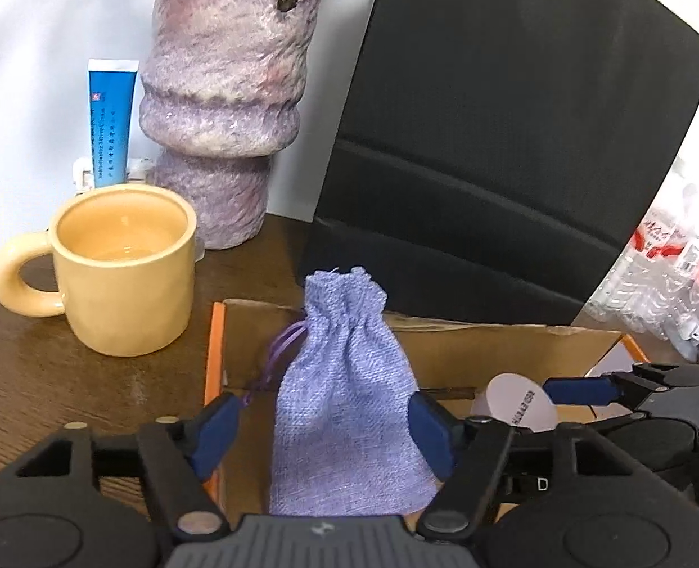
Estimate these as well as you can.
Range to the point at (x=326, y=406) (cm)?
Approx. 18.9 cm
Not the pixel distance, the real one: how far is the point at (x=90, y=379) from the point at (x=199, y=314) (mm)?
Approx. 96 mm
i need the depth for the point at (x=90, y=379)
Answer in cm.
Approx. 22.0 cm
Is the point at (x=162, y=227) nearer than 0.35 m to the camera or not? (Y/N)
Y
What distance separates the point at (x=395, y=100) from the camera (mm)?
Approx. 258 mm
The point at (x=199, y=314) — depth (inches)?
Approx. 11.5 in
